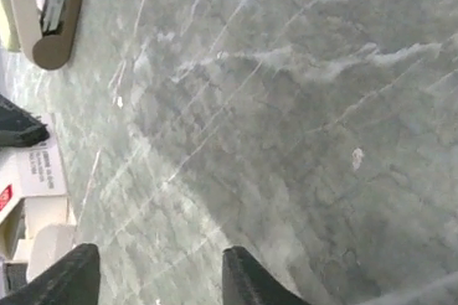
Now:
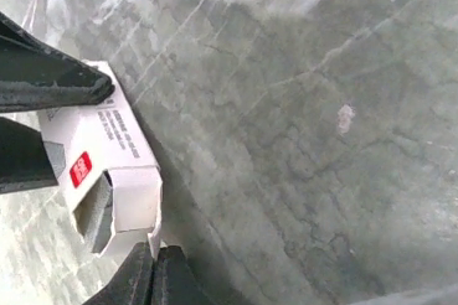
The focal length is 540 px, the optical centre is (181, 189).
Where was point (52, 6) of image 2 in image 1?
[139, 66]
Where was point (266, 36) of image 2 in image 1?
[303, 95]
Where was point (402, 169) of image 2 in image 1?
[395, 196]
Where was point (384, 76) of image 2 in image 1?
[384, 126]
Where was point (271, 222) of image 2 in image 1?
[300, 241]
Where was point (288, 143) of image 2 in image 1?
[315, 178]
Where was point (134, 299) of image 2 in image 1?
on the gripper
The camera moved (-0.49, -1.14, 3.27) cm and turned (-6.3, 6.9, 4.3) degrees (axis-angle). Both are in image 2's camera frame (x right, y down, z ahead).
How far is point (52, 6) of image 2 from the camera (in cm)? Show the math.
Same point in image 1: (139, 66)
Lens distortion: small
Corrected for the turn = (139, 66) rotated by (6.3, -6.9, -4.3) degrees = (58, 5)
Shift in x = 58 − 52 = 6 px, too small to triangulate
Depth ≈ 21.7 cm
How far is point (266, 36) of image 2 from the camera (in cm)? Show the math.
Same point in image 1: (303, 95)
Lens distortion: small
Corrected for the turn = (303, 95) rotated by (6.3, -6.9, -4.3) degrees = (229, 28)
Shift in x = 229 − 266 = -37 px
Pixels from centre = 229 − 181 = 48 px
Depth = (focal length × move right − pixels from centre × move ahead) / shift = (540 × (-0.49) − 48 × 3.27) / (-37) = (-264.6 − 156.96) / (-37) = -421.56 / (-37) = 11.4 cm
